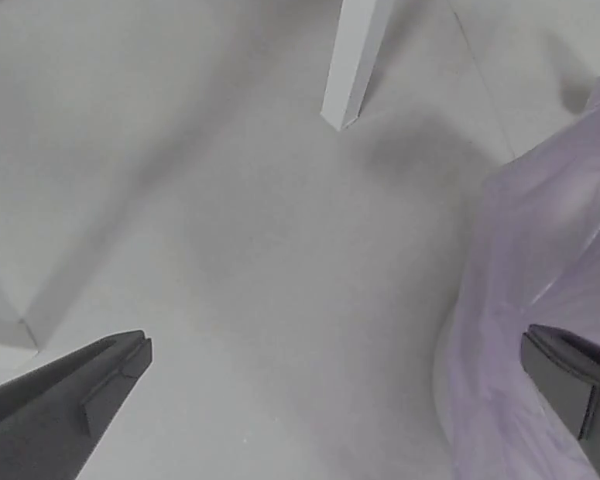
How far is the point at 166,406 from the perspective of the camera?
0.279 metres

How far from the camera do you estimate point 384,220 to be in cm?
33.4

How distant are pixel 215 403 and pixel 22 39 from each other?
429 millimetres

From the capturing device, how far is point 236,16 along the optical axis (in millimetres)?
395

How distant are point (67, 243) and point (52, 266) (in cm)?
2.2

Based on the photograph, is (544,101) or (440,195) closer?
(440,195)

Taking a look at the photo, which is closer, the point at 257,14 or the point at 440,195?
the point at 440,195

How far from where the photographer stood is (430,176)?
1.154 feet

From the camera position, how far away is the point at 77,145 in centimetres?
33.3

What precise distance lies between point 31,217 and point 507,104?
48.2 centimetres

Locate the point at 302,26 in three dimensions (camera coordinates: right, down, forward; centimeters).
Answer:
(0.1, -23.2, 39.7)

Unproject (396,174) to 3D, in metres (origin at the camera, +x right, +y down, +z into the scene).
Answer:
(0.087, -0.057, 0.349)

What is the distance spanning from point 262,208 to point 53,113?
8.98 inches

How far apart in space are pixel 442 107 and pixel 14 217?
16.43 inches

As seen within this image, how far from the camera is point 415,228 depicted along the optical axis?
33.4 centimetres

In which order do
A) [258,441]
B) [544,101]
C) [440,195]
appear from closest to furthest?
[258,441], [440,195], [544,101]

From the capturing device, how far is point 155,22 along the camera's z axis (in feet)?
1.259

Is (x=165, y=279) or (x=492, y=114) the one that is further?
(x=492, y=114)

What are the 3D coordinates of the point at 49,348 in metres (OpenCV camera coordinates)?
(-0.188, 0.089, 0.281)

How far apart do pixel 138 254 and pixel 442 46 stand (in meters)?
0.386

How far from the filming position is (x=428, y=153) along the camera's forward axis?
0.358 meters

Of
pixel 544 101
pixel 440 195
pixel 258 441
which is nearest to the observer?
pixel 258 441

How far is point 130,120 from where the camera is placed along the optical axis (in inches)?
13.55
